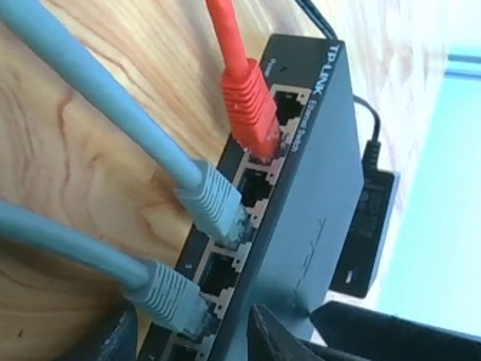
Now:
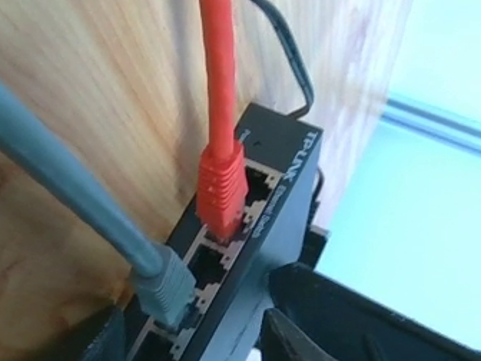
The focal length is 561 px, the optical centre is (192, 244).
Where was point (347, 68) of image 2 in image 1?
[385, 13]
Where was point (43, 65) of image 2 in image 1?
out of view
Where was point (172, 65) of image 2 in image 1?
out of view
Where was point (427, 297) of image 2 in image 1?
out of view
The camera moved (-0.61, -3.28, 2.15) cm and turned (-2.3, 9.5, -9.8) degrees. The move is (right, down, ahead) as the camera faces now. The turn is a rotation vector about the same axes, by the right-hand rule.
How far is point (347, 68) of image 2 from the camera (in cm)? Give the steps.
Match in image 1: (385, 13)
Lens distortion: small
Without the rotation = (385, 13) rotated by (2.3, -9.5, 9.8) degrees = (325, 26)
Shift in y = 26 - 68 = -42 px
Pixels from centre = 26 - 244 = -218 px
Depth = (focal length * move down - pixels from centre * move ahead) / shift = (561 * (-3.28) - (-218) * 2.15) / (-42) = (-1840.08 - (-468.7)) / (-42) = -1371.38 / (-42) = 32.7 cm
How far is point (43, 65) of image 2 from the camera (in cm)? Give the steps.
Match in image 1: out of view, so can't triangulate
Estimated depth ~ 8.1 cm
